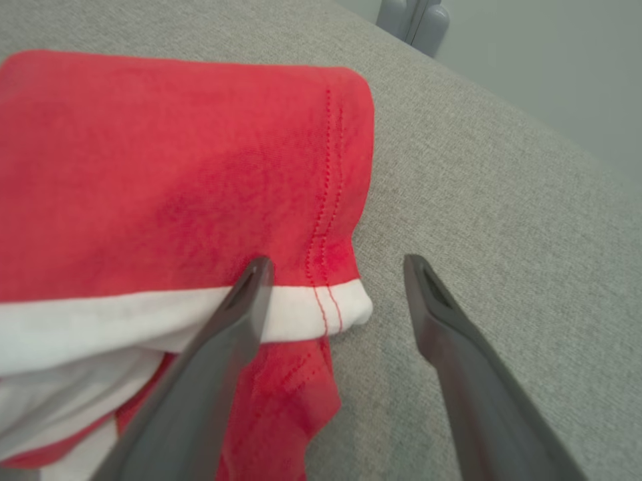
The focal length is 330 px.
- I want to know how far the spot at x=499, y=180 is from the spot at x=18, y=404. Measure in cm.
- 20.9 cm
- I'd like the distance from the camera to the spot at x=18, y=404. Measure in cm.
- 7.0 cm
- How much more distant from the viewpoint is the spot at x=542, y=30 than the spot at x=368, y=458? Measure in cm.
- 29.2 cm
